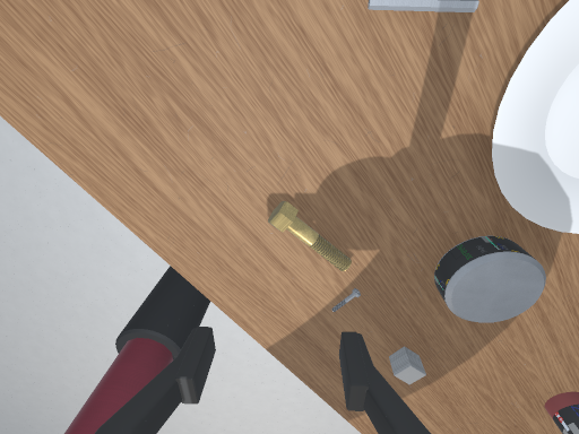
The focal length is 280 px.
How far are the block at (407, 365) and the surface at (210, 114) from each other?
(A) 24 cm
(B) 34 cm

B

How far away does the block at (407, 365) sit from the point where this was shot?
(A) 32 cm
(B) 66 cm

A

How far from the camera would you say the surface at (0, 22) is?
(A) 21 cm
(B) 36 cm

A

I need to know if the bolt at (307, 235) is closer than 59 cm to the camera.
(A) Yes
(B) No

A

